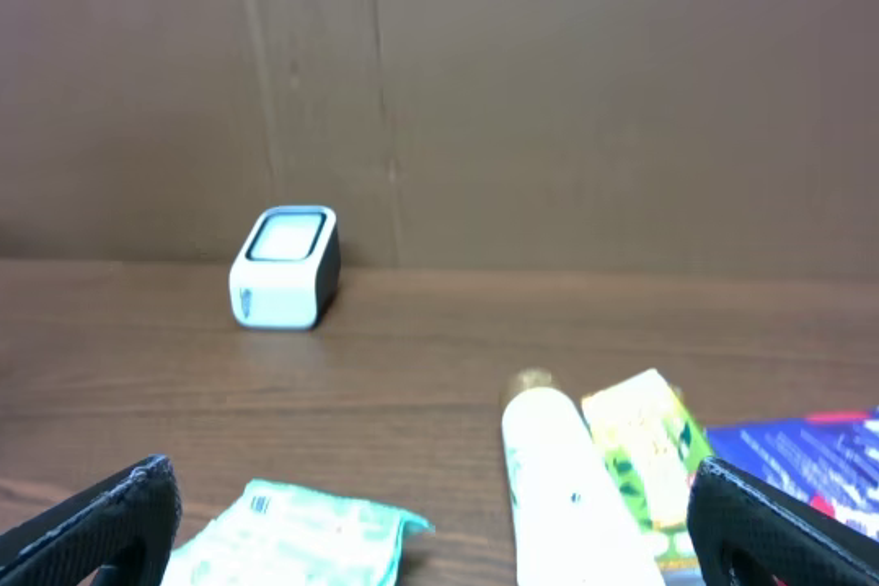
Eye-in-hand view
Relative to where the hand is now, is the teal packet at (295, 537) left or right?
=> left
Please report the left/right offset of the glossy green packet at (648, 433) from the gripper.
=> right 12.2 centimeters
What's the along-axis gap between the gripper tips and the glossy green packet at (648, 433)?
=> 16.7 centimeters
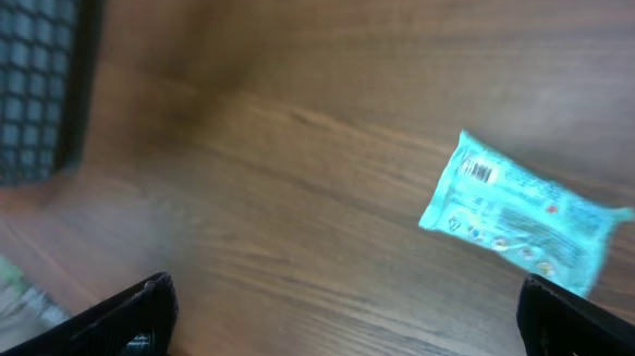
Relative to where the hand is now, is the teal packet left or right?
=> right
What's the along-axis gap between the gripper tips and the teal packet?
=> 15.5 centimeters
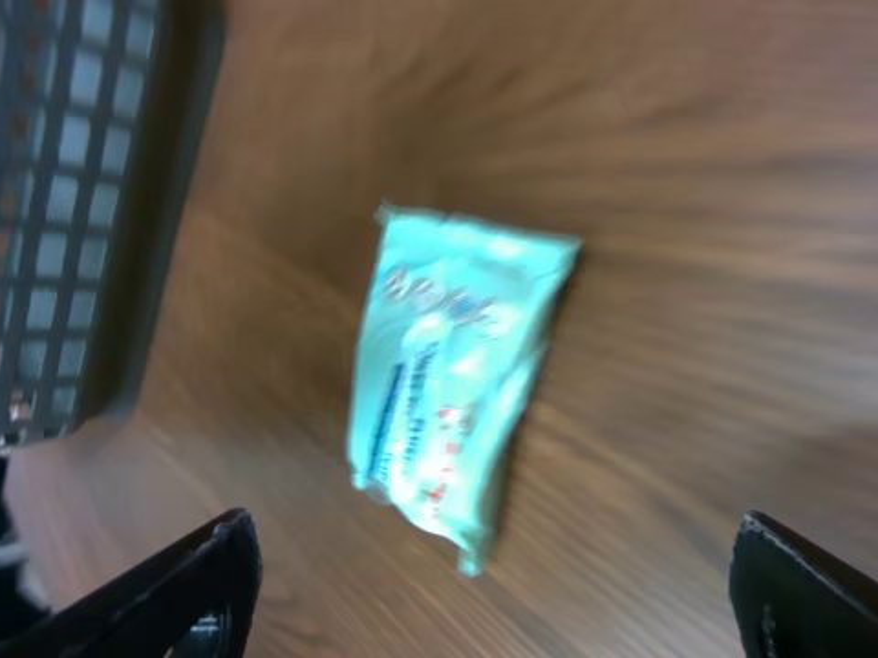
What's the along-axis gap between the gripper tips and the teal packet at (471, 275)?
=> 13.5 centimeters
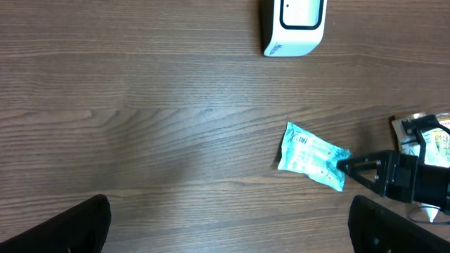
What's the along-axis gap between the gripper tips and the teal packet?
=> 27.7 centimeters
